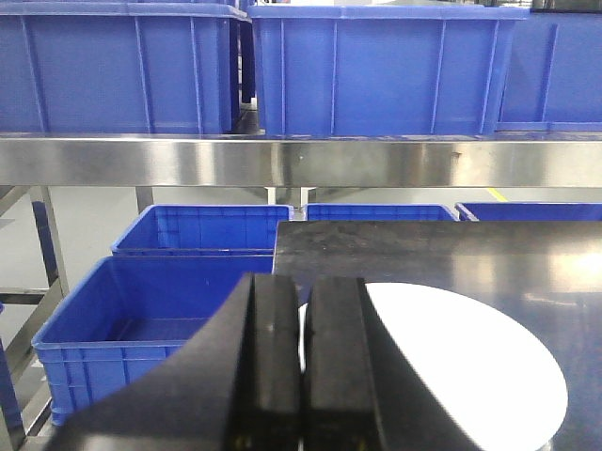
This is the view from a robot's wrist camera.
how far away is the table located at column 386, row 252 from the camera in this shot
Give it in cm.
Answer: 52.3
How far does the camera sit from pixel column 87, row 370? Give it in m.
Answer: 0.796
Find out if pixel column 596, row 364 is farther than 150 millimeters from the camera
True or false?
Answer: true
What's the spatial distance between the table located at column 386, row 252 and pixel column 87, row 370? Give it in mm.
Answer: 576
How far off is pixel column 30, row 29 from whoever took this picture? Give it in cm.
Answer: 57.5
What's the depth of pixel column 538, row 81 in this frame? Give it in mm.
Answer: 706
